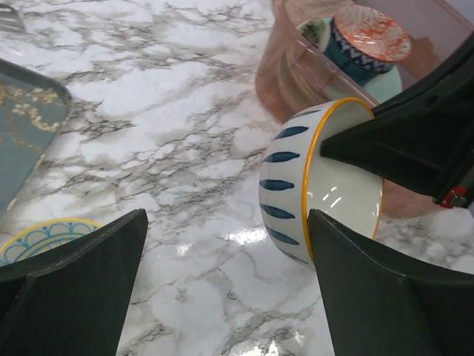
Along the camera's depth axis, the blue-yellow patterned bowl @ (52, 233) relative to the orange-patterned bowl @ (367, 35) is closer.
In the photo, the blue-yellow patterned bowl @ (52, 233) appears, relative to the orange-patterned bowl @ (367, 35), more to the left.
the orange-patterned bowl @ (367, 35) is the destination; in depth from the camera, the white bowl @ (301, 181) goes farther
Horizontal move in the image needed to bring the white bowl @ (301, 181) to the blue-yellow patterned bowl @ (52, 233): left.
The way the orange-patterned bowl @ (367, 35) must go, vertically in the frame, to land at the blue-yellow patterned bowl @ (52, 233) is down.
